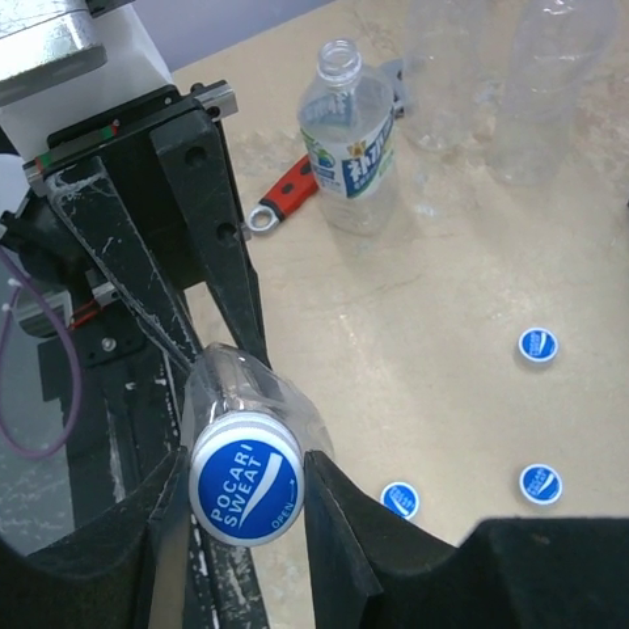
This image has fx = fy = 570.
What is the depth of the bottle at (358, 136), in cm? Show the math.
True size ~ 6.9 cm
Endpoints: (304, 139), (392, 135)
Apparent size = sqrt((392 - 304)**2 + (139 - 135)**2) = 88 px
Depth = focal length * true size / apparent size = 570 * 6.9 / 88 = 44.7 cm
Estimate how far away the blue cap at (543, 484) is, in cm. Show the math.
True size ~ 2.9 cm
Endpoints: (519, 484), (561, 484)
Apparent size = 561 - 519 = 42 px
Depth = focal length * true size / apparent size = 570 * 2.9 / 42 = 39.4 cm
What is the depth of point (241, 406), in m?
0.173
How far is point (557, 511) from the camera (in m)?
0.418
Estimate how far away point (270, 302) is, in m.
0.552
